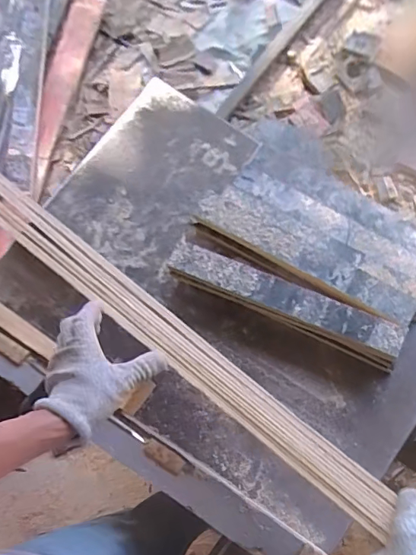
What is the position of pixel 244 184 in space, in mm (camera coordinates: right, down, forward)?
(74, -140, 879)

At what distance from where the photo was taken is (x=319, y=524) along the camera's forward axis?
1.946ft

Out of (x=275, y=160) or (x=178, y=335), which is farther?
(x=275, y=160)

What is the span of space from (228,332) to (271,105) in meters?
0.518

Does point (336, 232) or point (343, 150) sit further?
point (343, 150)

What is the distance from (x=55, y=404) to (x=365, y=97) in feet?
2.816

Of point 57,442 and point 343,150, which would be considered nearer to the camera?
point 57,442

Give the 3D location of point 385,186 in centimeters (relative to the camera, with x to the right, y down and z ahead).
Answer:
(34.6, -15.8, 91.3)

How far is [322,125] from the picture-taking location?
3.280 ft

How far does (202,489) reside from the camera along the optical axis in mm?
596

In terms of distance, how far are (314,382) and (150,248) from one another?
1.205ft

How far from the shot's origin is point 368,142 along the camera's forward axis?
981mm

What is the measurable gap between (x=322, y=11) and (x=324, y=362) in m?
0.760

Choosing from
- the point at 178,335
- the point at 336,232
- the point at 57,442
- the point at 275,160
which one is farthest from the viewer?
the point at 275,160

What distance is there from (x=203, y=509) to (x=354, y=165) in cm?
70.9

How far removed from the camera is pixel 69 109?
6.493ft

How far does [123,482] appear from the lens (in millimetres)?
1463

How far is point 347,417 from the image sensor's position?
66.3cm

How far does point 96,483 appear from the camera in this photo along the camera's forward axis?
1472 millimetres

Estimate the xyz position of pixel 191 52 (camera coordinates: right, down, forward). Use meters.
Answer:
(-0.021, -0.743, 2.019)

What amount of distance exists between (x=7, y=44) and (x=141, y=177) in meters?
1.362

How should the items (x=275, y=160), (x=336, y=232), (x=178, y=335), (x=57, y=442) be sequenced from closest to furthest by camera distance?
(x=57, y=442) < (x=178, y=335) < (x=336, y=232) < (x=275, y=160)

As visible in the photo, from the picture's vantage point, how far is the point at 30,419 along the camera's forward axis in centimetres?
49.5
